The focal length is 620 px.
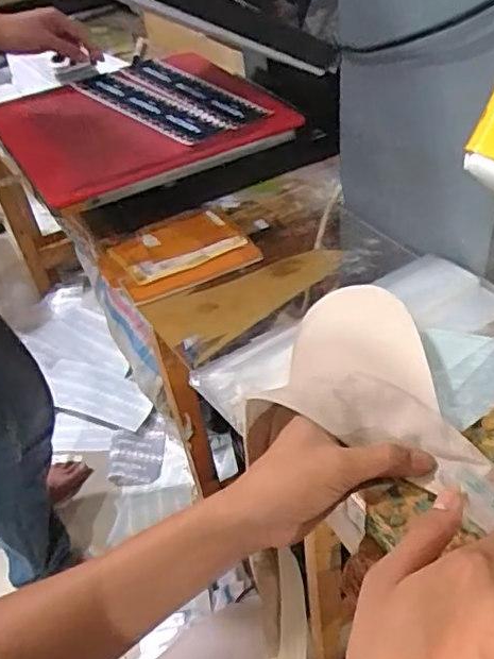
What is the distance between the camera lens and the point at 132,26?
5.535ft

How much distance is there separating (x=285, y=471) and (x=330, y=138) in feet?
2.675

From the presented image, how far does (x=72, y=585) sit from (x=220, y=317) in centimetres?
43.8

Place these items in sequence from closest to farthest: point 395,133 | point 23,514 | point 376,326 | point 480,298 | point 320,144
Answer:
point 376,326, point 480,298, point 395,133, point 320,144, point 23,514

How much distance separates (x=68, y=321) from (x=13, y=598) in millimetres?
1702

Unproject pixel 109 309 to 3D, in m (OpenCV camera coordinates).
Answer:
(-0.358, -0.049, 1.677)

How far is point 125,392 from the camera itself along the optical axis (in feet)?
5.656

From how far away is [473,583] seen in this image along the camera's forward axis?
0.922ft

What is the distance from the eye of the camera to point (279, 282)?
830mm

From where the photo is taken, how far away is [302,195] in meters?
0.996

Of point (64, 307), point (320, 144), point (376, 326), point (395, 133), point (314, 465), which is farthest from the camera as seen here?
point (64, 307)

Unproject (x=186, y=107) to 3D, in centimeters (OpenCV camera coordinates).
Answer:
(-9.2, -34.1, 100.3)

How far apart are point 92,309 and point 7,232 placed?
0.712 meters

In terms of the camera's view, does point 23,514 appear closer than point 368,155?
No

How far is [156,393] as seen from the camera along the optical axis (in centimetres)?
154.3

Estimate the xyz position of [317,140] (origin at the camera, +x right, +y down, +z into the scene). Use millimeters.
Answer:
(121, -320, 1083)

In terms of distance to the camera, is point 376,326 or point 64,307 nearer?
point 376,326

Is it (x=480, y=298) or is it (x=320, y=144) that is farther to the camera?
(x=320, y=144)

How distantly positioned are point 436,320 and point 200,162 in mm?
408

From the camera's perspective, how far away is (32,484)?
1.189 metres

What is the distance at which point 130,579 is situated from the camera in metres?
0.388

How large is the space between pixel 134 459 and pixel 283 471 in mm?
1262

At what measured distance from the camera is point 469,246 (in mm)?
736
